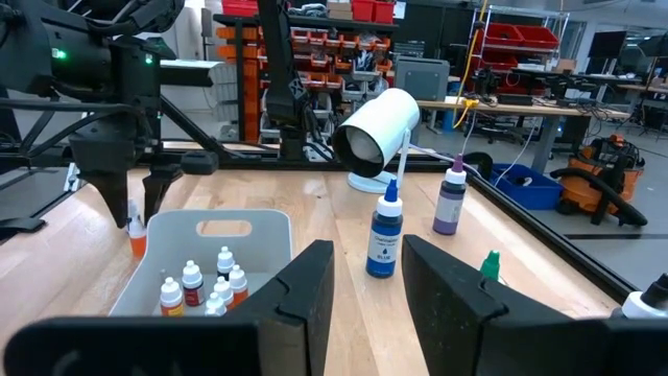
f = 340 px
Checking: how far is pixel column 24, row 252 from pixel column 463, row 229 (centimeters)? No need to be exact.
~55 cm
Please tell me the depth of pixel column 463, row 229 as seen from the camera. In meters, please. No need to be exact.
~0.49 m
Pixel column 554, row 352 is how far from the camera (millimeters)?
~43 mm
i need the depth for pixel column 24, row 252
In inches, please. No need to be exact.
~15 in
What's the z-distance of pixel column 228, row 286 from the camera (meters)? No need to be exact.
~0.30 m
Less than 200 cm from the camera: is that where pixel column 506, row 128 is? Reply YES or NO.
NO
